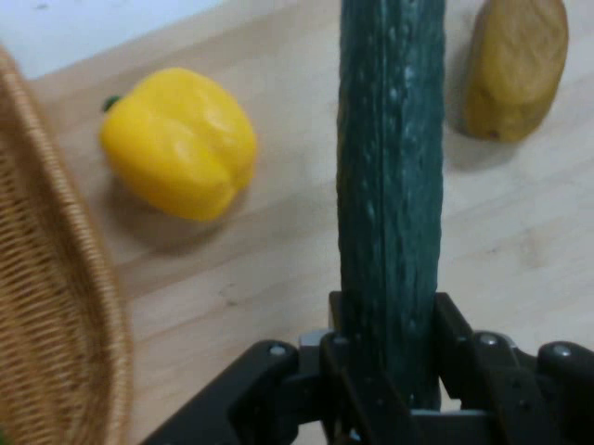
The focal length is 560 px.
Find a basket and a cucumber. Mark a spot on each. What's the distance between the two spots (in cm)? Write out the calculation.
Basket: at (65, 340), depth ≈ 32.9 cm
Cucumber: at (391, 110), depth ≈ 15.3 cm
Offset across the image ≈ 18.9 cm
Depth offset = 32.9 − 15.3 = 17.6 cm
Total distance = √(offset across the image² + depth offset²) = √(18.9² + 17.6²) = 25.8 cm
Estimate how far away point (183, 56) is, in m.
0.355
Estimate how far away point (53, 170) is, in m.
0.284
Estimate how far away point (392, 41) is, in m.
0.153
